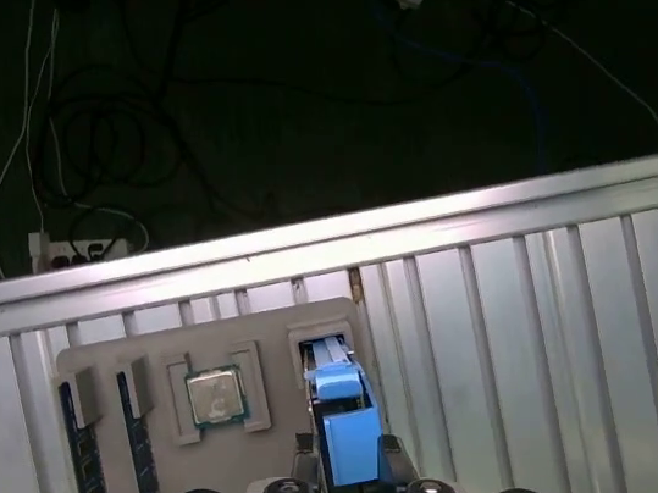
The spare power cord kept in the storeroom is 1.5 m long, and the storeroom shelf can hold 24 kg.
Looking at this photo, would you say the spot at <344, 422> is nearer to the camera than the spot at <298, 88>?
Yes.
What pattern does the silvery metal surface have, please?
Parallel ridges and grooves
what depth is the spot at <348, 433> at
[cm]
17 cm.
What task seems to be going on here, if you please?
Handling computer parts in a holder
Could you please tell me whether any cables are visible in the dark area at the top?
Yes, several cables can be seen there.
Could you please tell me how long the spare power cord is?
The spare power cord is 1.5 m long.
